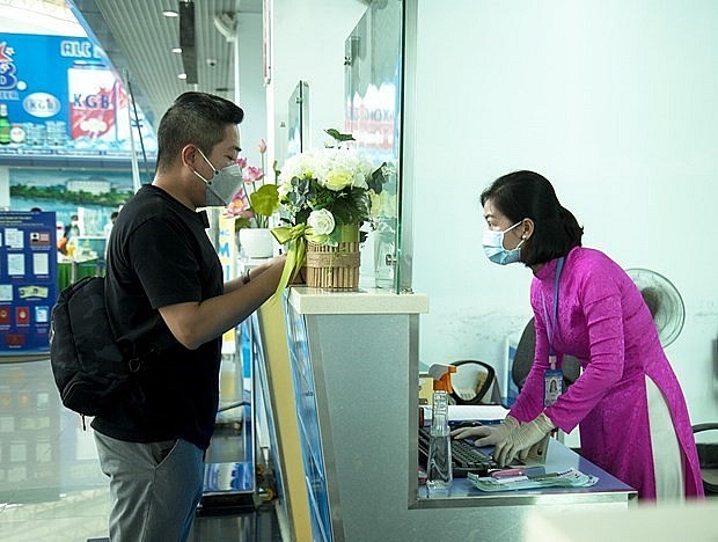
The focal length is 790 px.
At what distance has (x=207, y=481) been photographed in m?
4.49

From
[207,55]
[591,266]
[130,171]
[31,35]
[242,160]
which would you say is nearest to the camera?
[591,266]

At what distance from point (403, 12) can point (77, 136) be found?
48.2 feet

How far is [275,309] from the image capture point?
306cm

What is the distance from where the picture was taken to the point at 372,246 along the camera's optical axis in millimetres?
2525

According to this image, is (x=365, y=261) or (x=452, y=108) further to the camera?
(x=452, y=108)

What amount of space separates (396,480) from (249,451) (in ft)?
11.4

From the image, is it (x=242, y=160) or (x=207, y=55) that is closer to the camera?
(x=242, y=160)

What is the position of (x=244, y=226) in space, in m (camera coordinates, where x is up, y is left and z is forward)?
(0.25, 0.64, 4.44)

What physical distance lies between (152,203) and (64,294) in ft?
1.32

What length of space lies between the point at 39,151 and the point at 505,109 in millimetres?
12238

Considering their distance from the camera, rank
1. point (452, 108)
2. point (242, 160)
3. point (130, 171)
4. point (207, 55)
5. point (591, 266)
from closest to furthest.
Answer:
1. point (591, 266)
2. point (242, 160)
3. point (452, 108)
4. point (207, 55)
5. point (130, 171)

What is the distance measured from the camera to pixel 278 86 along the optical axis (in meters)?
4.18

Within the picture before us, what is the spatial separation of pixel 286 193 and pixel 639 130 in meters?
3.70

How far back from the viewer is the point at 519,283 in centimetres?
534

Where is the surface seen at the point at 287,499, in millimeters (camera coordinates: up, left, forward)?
(-904, 282, 3131)

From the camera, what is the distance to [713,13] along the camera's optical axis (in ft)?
16.8

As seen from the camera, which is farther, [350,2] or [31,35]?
[31,35]

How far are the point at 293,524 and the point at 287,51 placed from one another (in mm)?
2368

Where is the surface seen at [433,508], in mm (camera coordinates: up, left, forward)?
(-596, -187, 1983)

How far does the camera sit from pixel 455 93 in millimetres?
5148

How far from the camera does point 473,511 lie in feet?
6.52

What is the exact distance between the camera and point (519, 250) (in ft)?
8.00
